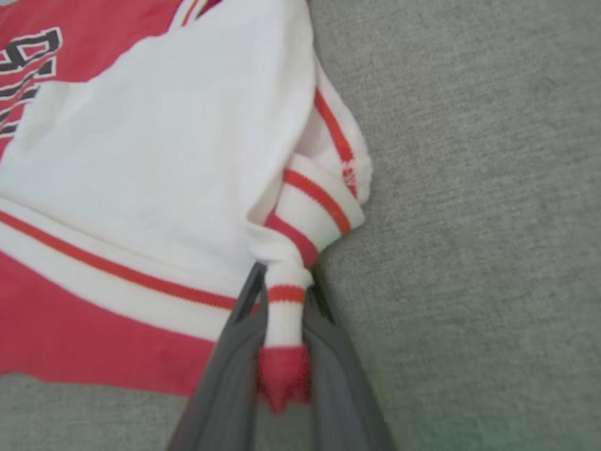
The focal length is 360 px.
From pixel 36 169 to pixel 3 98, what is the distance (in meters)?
0.078

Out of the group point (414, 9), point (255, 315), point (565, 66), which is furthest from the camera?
point (414, 9)

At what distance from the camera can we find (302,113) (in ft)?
0.318

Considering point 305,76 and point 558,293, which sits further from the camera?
point 305,76

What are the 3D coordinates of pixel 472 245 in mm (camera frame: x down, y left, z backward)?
(5, -42, -90)

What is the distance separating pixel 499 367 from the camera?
0.259ft

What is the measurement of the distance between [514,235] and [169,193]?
0.302 feet

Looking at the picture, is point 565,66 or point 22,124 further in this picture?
point 22,124

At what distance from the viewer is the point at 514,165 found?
0.309ft

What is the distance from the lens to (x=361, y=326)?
8.9 cm

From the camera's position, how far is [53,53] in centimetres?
16.2

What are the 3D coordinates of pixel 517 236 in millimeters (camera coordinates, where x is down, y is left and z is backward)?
(3, -52, -88)

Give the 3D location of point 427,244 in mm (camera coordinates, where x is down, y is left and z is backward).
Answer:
(5, -32, -92)

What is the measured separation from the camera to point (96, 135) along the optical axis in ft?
0.387

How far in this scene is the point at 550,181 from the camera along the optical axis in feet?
0.297

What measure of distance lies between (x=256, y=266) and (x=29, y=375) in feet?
0.284

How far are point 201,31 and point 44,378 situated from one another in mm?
123

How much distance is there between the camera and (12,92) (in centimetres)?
16.2

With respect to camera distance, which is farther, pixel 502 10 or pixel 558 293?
pixel 502 10

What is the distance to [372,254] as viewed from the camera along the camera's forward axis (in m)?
0.094

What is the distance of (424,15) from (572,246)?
8.8 cm

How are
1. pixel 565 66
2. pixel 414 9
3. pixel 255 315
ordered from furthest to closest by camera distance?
pixel 414 9, pixel 565 66, pixel 255 315
